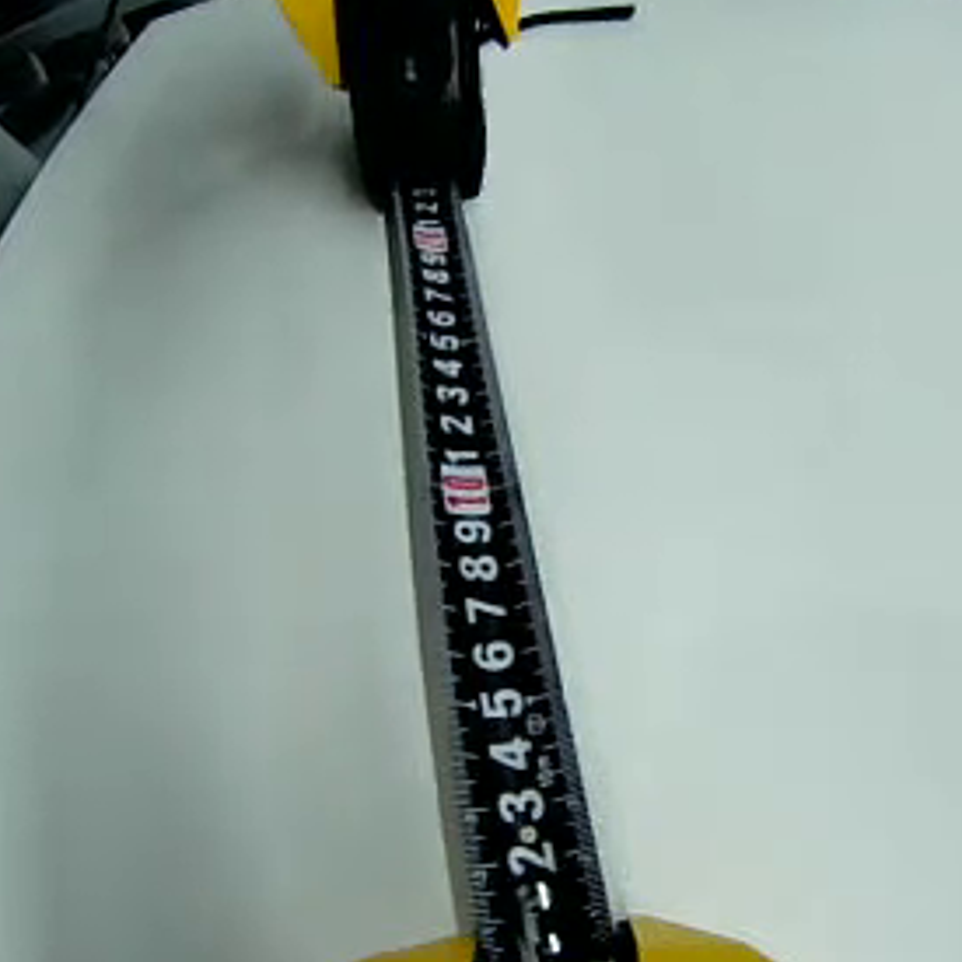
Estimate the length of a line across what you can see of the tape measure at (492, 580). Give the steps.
Actual size ≈ 2.4 cm
Edges: (422, 595), (535, 571)
Size in the image = sqrt((535 - 422)^2 + (595 - 571)^2) = 116 px
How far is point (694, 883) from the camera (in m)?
0.132
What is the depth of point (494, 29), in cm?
20.4
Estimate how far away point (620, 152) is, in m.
0.249
